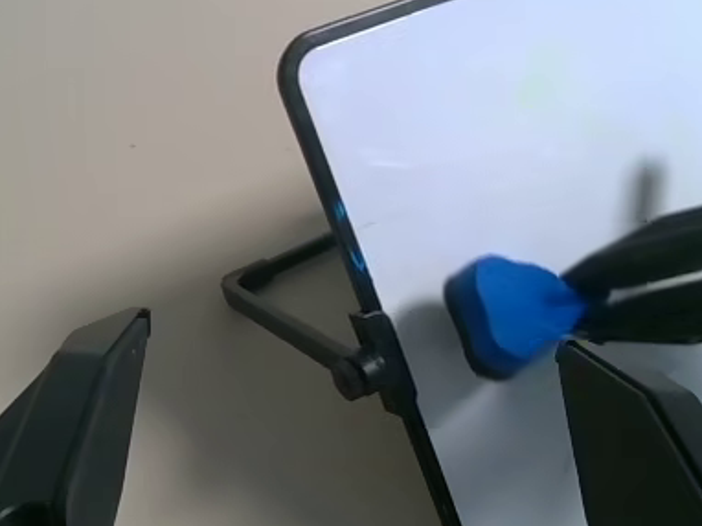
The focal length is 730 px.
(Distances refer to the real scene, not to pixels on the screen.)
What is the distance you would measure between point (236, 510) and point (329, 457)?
0.043m

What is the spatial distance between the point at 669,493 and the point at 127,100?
0.340 metres

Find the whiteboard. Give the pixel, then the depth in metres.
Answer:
(570,127), 0.254 metres

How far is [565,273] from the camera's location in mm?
256

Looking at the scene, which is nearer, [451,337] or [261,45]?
[451,337]

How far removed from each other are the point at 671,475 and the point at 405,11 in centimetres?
16.5

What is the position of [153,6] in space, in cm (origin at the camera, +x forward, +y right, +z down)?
(41.3, -11.2, -14.4)

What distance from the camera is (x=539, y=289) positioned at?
24.4 centimetres

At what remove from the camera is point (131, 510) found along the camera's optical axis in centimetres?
26.2

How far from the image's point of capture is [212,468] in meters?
0.276

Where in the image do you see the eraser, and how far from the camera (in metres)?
[513,313], 0.235 metres

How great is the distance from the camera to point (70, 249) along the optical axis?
322mm

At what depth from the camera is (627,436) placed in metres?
0.102

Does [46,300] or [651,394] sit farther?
[46,300]

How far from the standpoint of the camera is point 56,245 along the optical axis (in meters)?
0.322

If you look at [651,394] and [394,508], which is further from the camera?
[394,508]

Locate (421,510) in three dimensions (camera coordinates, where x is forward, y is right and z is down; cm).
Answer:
(27.9, 2.7, 9.6)

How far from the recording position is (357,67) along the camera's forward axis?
0.701ft
